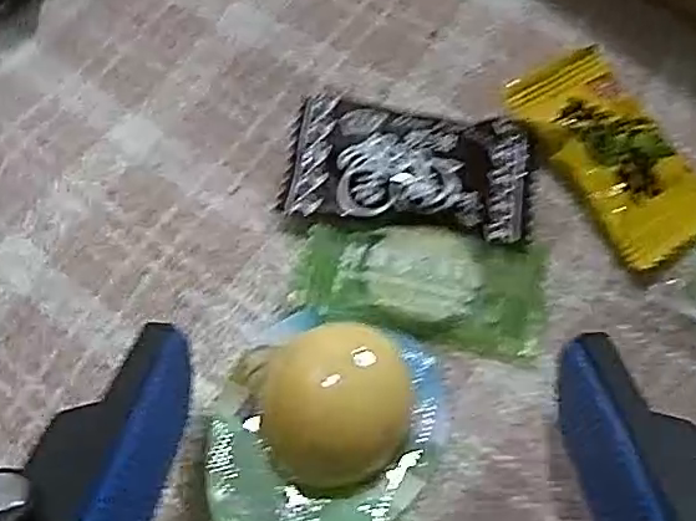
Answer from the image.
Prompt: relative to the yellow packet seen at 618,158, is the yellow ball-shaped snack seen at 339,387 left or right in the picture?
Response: left

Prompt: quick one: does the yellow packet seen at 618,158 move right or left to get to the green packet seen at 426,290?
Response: left

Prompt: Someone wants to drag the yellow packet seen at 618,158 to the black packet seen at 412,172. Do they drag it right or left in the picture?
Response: left

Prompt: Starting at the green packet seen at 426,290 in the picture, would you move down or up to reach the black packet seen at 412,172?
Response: up

